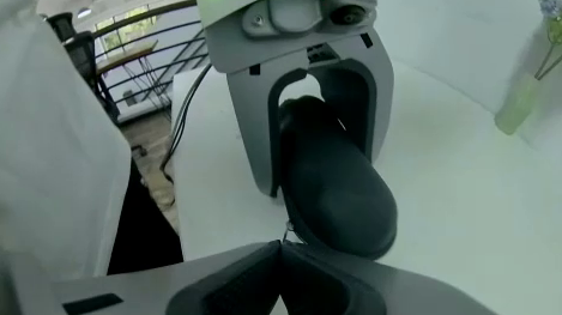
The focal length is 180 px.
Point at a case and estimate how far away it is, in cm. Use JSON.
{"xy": [337, 189], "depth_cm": 10.9}
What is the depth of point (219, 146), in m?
0.210
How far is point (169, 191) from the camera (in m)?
1.025
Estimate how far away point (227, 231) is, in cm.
14.0
